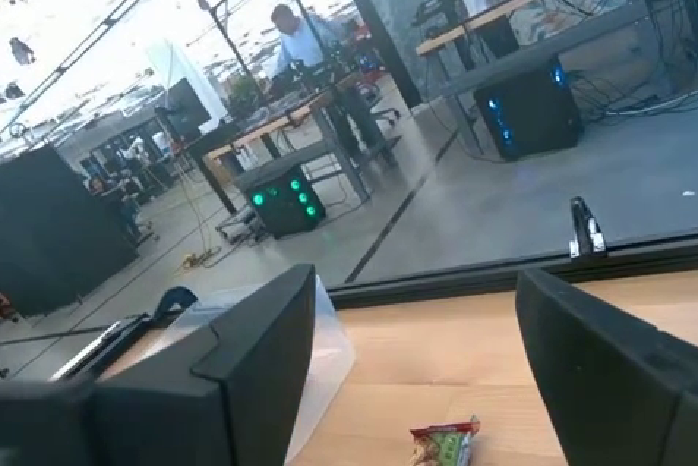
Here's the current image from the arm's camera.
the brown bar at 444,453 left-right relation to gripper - Right.
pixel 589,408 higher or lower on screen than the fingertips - Lower.
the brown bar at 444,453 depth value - 10.9 inches.
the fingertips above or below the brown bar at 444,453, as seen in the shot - Above.
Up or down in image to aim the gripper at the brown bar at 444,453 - Down.
